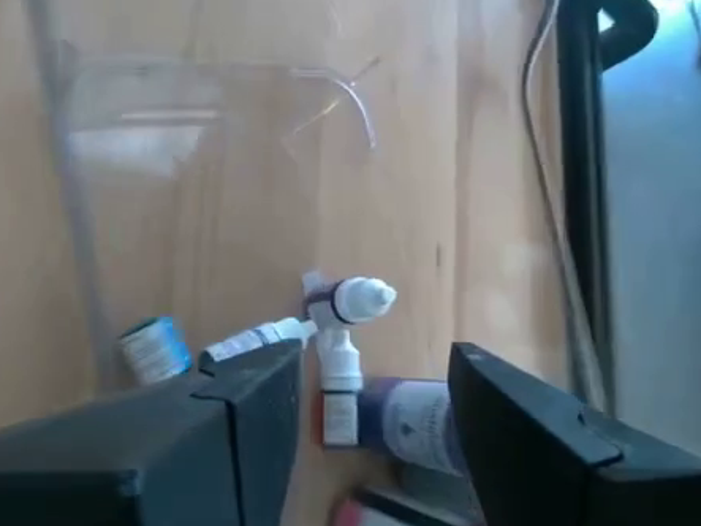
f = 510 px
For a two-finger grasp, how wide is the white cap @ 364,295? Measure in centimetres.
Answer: About 1.8 centimetres.
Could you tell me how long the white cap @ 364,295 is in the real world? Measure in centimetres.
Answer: About 2.5 centimetres.
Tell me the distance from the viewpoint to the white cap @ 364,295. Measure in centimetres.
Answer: About 21.4 centimetres.
